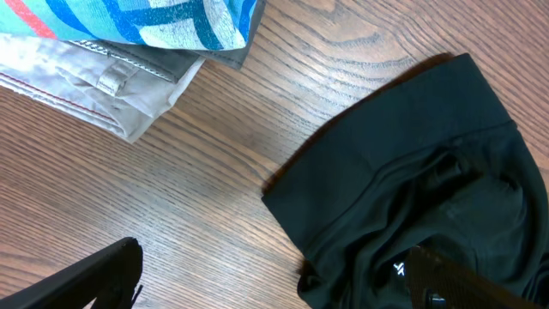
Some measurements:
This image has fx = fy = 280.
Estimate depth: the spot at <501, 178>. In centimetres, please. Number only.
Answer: 23.0
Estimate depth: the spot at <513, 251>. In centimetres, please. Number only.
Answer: 24.6
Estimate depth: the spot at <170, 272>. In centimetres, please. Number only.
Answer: 23.7
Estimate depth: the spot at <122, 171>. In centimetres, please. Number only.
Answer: 21.0
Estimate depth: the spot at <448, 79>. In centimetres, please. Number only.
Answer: 21.3
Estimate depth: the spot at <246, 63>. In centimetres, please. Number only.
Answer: 19.9
